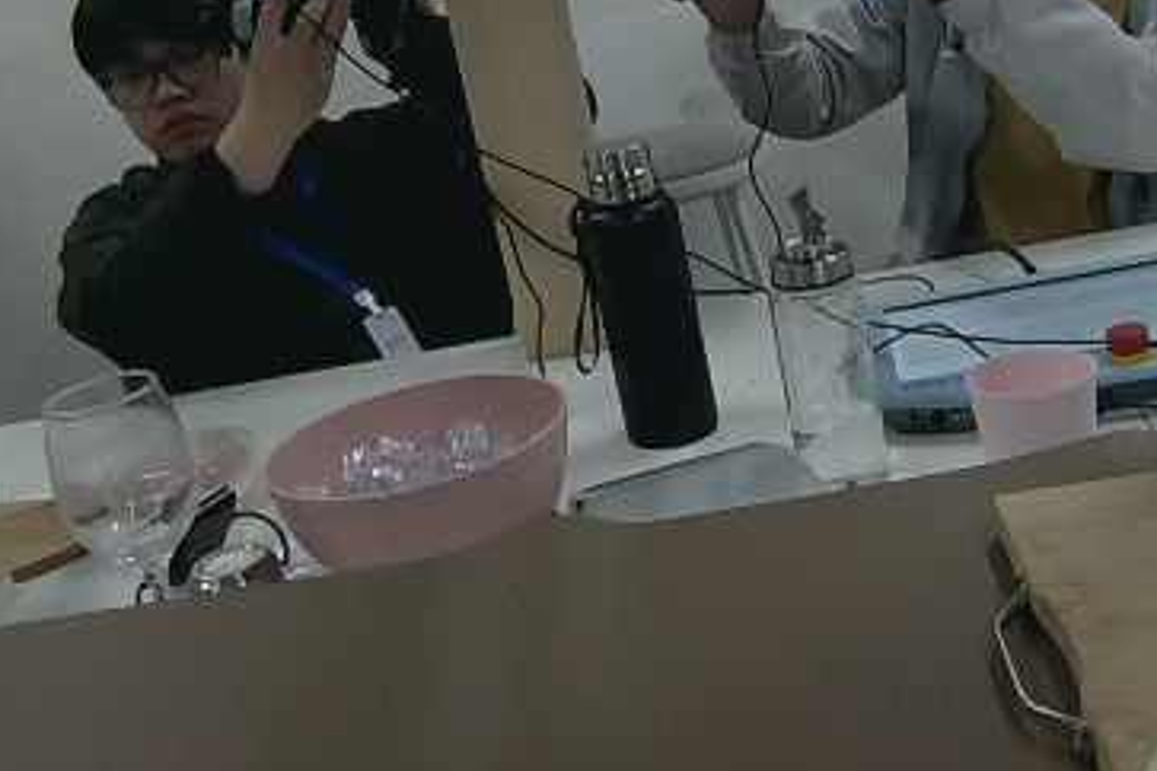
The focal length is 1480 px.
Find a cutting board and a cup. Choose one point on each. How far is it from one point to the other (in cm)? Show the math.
Cutting board: pixel (1145, 565), depth ≈ 57.2 cm
Cup: pixel (1031, 396), depth ≈ 84.8 cm
Offset in the image plane ≈ 5.1 cm
Depth offset = 84.8 − 57.2 = 27.6 cm
Straight-line distance = √(offset in the image plane² + depth offset²) = √(5.1² + 27.6²) = 28.1 cm
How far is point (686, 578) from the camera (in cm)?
67.0
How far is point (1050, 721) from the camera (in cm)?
51.5
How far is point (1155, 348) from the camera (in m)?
1.003
